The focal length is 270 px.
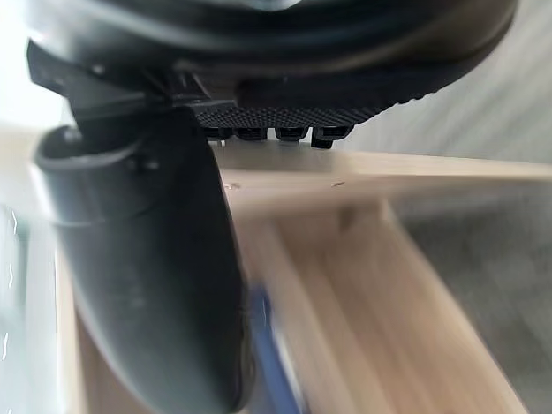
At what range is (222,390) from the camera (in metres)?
0.076

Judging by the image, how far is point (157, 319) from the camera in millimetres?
62

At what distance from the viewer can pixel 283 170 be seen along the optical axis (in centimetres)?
12.6

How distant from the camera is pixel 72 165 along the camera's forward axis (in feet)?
0.159

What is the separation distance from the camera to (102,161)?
1.92 inches

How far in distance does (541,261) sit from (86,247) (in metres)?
0.804

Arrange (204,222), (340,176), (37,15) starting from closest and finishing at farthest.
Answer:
(37,15) → (204,222) → (340,176)

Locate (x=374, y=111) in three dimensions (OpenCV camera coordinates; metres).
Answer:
(0.027, -0.027, 0.075)

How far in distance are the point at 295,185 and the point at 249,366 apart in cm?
8.6

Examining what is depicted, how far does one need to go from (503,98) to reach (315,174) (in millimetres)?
719

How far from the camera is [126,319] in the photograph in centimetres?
6.1

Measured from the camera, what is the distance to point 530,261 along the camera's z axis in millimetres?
578

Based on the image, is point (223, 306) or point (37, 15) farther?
point (223, 306)

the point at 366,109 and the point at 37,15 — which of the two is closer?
the point at 37,15

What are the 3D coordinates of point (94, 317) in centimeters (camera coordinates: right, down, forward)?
(-4.1, 2.5, 6.1)

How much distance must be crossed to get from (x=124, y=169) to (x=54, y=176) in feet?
0.039

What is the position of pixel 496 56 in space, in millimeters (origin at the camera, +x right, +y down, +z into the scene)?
(508, -346, 600)

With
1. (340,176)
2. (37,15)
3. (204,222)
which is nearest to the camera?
(37,15)

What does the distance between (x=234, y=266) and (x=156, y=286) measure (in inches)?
0.90

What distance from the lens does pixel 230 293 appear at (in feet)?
0.246

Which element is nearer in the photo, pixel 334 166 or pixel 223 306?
pixel 223 306

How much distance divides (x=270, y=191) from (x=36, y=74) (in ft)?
0.357

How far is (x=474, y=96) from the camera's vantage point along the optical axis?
0.644 meters
